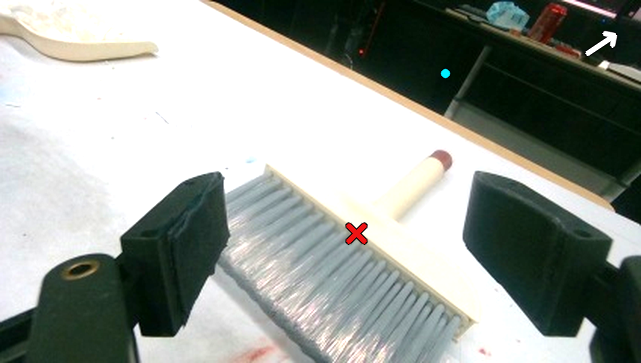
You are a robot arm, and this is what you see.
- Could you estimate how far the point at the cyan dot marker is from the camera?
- 168 centimetres
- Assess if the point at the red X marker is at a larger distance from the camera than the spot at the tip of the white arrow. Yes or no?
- no
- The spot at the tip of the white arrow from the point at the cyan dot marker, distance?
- 66 centimetres
